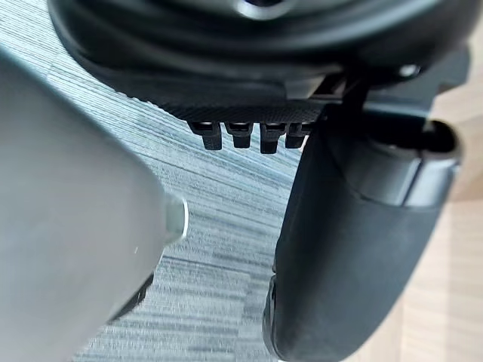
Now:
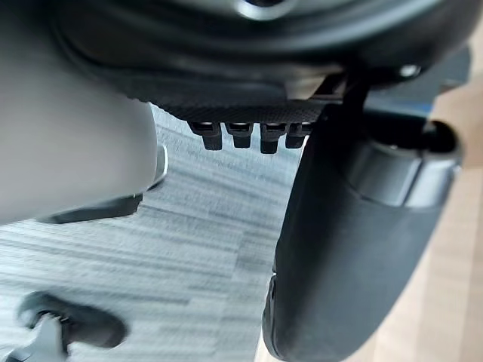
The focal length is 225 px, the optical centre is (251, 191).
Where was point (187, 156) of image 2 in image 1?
[189, 192]
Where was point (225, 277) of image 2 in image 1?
[231, 331]
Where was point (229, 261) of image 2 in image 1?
[236, 311]
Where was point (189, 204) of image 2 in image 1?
[190, 247]
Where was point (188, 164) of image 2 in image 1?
[190, 200]
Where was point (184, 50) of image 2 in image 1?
on the gripper
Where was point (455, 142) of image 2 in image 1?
on the gripper
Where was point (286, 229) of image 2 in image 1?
on the gripper
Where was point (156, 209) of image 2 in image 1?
hidden
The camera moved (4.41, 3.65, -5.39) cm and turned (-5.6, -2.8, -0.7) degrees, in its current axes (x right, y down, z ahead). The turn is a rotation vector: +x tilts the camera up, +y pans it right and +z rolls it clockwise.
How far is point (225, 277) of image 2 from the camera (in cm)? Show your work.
Same point in image 1: (231, 331)
Lens distortion: small
Corrected for the turn = (231, 331) rotated by (5.6, 2.8, 0.7) degrees = (241, 302)
Disparity in y = 302 - 277 = 25 px
Pixels from centre = 302 - 191 = 111 px
Depth = (focal length * move down - pixels from centre * move ahead) / disparity = (225 * 3.65 - 111 * (-5.39)) / 25 = (821.25 - (-598.29)) / 25 = 1419.54 / 25 = 56.8 cm
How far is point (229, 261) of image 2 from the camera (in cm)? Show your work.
Same point in image 1: (236, 311)
Lens distortion: small
Corrected for the turn = (236, 311) rotated by (5.6, 2.8, 0.7) degrees = (246, 284)
Disparity in y = 284 - 261 = 23 px
Pixels from centre = 284 - 191 = 93 px
Depth = (focal length * move down - pixels from centre * move ahead) / disparity = (225 * 3.65 - 93 * (-5.39)) / 23 = (821.25 - (-501.27)) / 23 = 1322.52 / 23 = 57.5 cm
